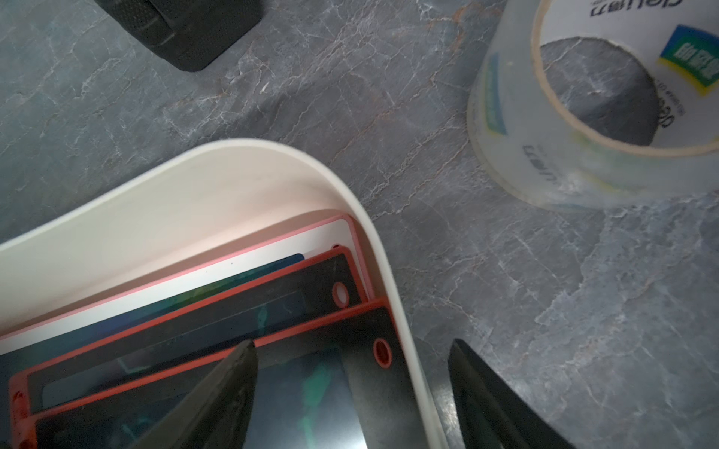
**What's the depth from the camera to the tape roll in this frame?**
Roughly 9.3 cm.

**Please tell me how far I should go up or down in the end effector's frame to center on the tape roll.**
It's 6.4 cm up.

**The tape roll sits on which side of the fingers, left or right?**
Right, I think.

